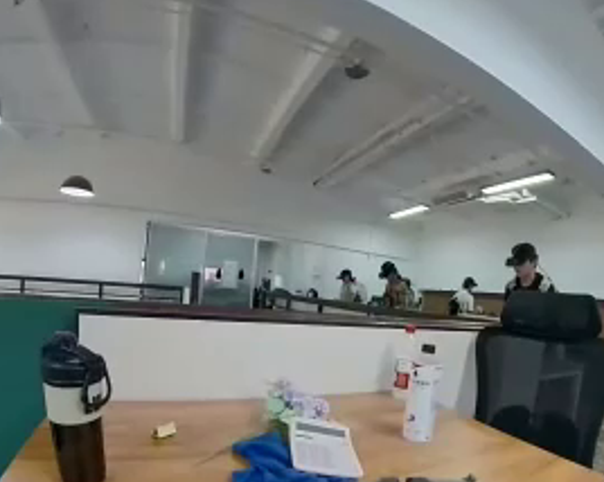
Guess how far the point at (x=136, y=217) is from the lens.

554 cm

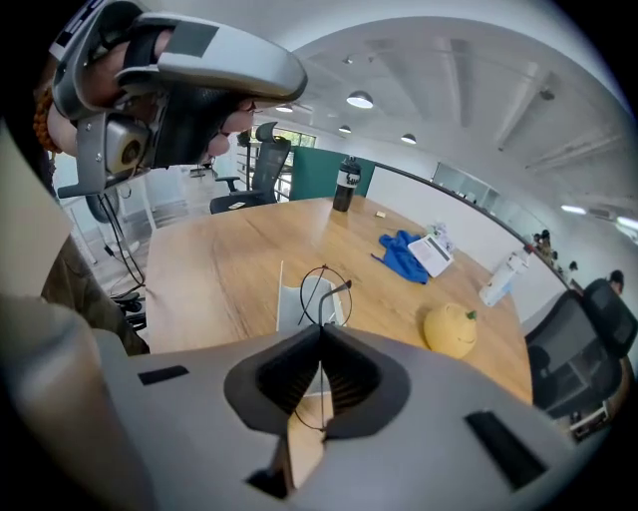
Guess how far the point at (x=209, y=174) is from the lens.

353 cm

